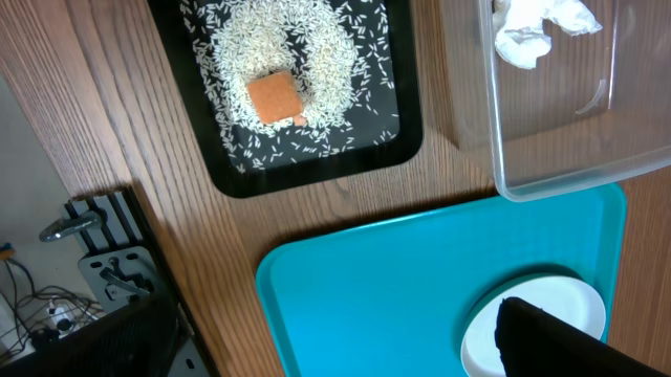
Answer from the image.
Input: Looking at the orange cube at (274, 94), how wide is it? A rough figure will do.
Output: 4 cm
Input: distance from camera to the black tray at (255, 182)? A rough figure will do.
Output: 33 cm
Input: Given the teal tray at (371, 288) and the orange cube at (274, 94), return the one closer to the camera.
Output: The orange cube
